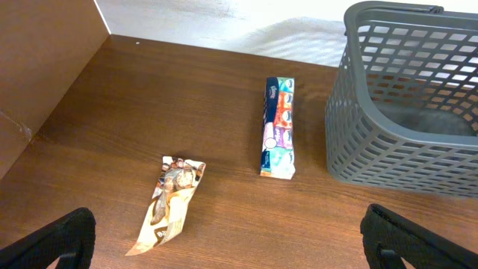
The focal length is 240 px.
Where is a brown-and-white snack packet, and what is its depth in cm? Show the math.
Pixel: (183, 171)
Opposite edges: (151, 248), (185, 160)
Size in the image = sqrt((185 - 151)^2 + (248 - 160)^2) = 94 px
Actual size: about 18.1 cm
Depth = focal length * actual size / size in the image = 240 * 18.1 / 94 = 46.2 cm
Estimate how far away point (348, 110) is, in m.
0.402
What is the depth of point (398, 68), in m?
0.546
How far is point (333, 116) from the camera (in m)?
0.526
